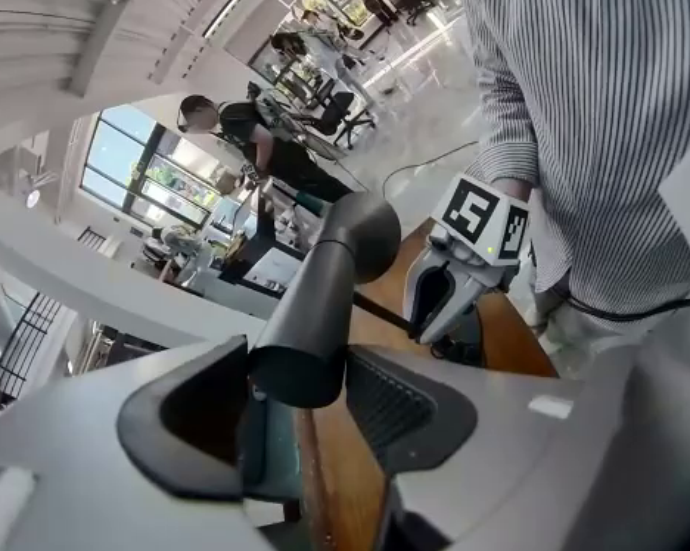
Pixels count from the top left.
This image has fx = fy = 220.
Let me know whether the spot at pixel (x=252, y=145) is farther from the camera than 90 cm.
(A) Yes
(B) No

A

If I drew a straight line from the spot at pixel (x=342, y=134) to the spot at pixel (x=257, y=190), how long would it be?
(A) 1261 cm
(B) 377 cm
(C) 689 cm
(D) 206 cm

D

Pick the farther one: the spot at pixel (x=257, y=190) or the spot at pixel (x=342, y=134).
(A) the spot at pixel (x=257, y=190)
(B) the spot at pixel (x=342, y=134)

B

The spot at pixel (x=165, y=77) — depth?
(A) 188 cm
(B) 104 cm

A

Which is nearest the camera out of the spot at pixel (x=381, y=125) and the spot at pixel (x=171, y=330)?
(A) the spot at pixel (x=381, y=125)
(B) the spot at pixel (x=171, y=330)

B

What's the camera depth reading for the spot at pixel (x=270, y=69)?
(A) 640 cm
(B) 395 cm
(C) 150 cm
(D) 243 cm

B

